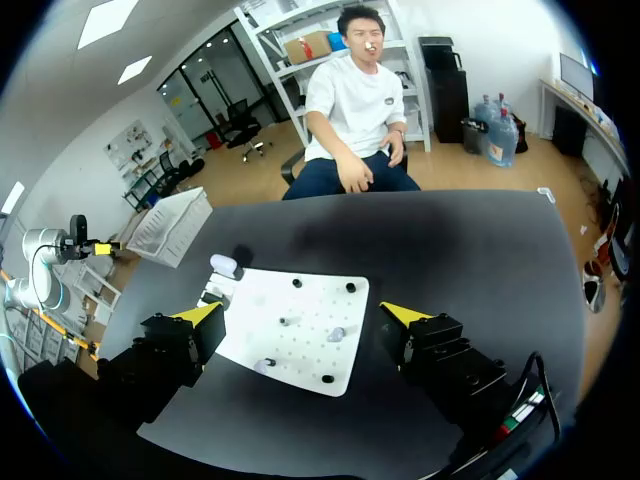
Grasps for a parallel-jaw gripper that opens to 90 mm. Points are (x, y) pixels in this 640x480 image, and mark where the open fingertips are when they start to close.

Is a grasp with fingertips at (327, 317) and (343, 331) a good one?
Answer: No

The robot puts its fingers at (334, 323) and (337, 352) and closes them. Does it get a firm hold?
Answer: Yes

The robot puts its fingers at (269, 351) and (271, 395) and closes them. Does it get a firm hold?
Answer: No

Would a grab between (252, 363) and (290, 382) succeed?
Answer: Yes

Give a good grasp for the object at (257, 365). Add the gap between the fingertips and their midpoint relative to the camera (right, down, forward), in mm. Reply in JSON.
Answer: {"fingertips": [[252, 365], [292, 376]], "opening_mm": 61, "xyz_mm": [-47, 177, 226]}

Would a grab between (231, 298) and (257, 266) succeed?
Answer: No

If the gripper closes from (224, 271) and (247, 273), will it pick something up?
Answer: No

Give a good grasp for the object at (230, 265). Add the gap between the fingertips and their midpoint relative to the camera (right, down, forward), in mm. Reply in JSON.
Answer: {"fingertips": [[214, 285], [246, 256]], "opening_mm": 82, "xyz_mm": [-140, 69, 362]}

